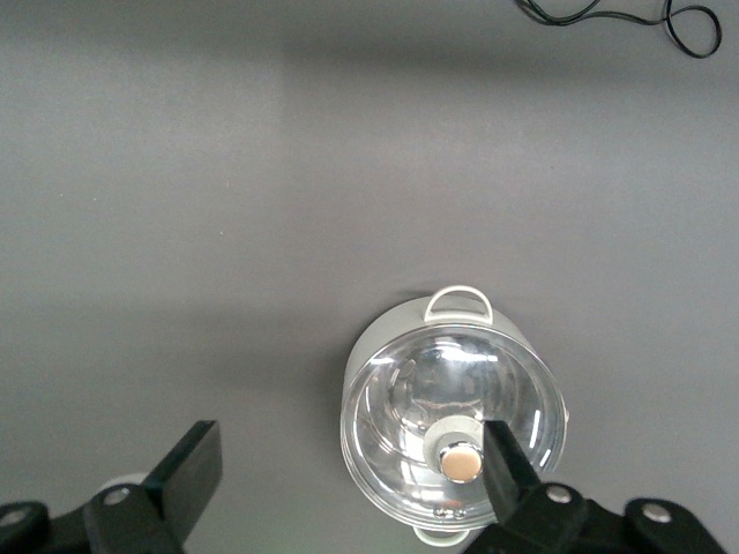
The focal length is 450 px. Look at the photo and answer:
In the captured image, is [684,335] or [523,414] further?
[684,335]

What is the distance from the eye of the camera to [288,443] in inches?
24.54

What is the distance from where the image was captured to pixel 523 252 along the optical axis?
0.572 m

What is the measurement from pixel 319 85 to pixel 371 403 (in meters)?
0.381

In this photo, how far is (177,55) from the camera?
53.0 cm

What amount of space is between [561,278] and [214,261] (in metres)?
0.450

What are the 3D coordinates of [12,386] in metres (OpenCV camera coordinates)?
(-0.495, 0.147, 0.608)

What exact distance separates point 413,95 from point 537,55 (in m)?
0.154

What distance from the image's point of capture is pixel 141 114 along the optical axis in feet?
1.779

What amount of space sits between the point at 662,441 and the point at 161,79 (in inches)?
32.07

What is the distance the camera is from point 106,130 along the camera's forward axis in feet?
1.791

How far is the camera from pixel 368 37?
1.726 ft

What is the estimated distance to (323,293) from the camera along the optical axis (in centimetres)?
58.3

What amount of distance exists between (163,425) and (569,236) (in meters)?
0.604

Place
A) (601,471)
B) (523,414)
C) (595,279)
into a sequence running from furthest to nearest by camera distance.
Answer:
(601,471)
(595,279)
(523,414)

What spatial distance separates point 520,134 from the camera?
1.788 feet

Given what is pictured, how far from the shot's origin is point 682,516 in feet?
0.307

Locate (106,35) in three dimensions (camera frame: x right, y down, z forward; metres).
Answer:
(-0.316, -0.290, 0.526)

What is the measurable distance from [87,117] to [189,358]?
0.328 m

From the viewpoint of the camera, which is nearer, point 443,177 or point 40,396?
point 443,177

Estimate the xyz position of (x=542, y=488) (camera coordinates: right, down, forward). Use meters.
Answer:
(0.042, 0.052, 0.109)

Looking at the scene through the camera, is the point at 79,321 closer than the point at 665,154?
No

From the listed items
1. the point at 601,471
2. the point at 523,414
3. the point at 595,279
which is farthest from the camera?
the point at 601,471
